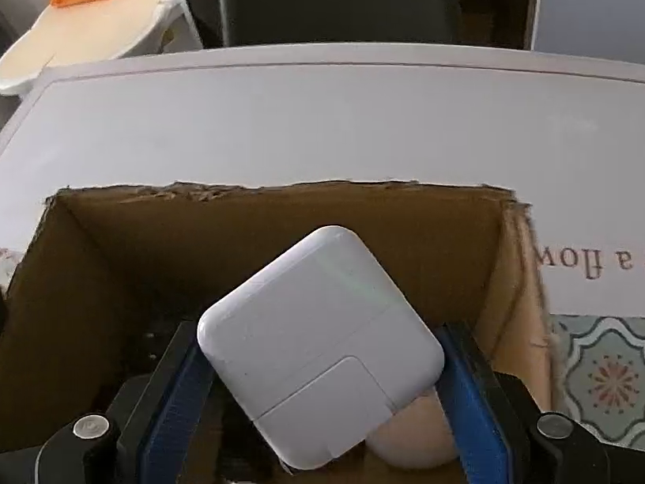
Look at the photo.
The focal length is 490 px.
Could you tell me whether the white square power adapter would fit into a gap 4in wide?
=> Yes
